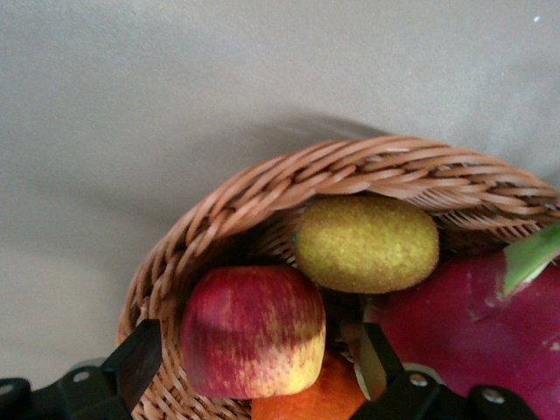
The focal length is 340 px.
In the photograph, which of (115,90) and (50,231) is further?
(50,231)

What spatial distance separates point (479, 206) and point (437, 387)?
88mm

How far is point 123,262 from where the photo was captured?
21.5cm

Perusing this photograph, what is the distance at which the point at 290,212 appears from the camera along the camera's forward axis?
0.187 m

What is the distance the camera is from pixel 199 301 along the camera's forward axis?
15.2cm

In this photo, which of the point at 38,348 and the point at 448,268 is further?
the point at 38,348

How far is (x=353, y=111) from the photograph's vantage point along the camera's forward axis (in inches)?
7.27

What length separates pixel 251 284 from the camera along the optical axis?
0.495 ft

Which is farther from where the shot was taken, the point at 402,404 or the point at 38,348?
the point at 38,348

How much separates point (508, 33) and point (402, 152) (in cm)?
10.4

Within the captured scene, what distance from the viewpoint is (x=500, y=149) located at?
0.634 feet

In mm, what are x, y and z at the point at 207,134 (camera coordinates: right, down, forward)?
(-42, -44, 188)

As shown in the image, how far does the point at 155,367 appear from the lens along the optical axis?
144mm

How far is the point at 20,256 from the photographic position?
21.3 cm

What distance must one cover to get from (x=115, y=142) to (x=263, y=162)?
10.4 centimetres

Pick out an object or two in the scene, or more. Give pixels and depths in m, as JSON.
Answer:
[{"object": "apple", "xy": [255, 331], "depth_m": 0.141}, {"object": "kiwi", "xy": [367, 242], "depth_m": 0.140}]

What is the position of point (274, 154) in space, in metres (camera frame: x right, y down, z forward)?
(-0.005, -0.034, 0.192)

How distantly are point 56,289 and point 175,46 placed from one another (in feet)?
0.564
